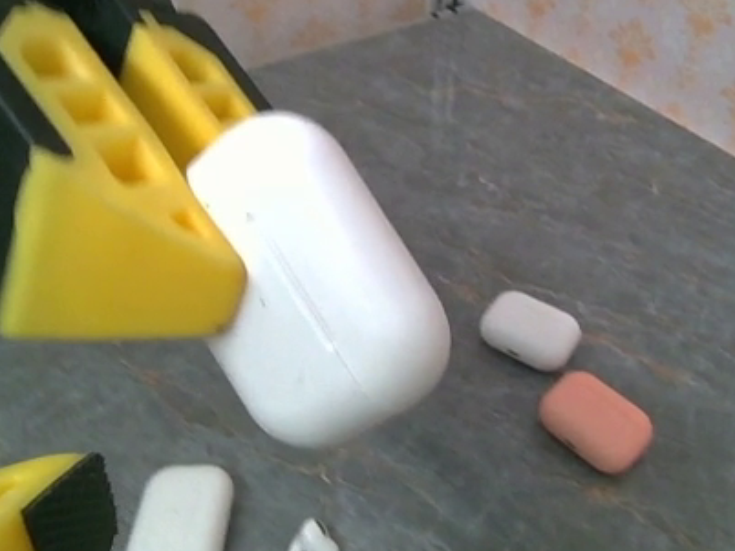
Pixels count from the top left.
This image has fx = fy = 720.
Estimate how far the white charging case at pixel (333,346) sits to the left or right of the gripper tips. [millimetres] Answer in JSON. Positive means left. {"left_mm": 17}
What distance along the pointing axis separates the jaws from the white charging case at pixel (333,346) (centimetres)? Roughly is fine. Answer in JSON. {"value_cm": 3}
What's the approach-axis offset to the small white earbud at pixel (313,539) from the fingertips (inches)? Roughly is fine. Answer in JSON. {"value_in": 7}
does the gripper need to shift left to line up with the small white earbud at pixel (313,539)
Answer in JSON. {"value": true}
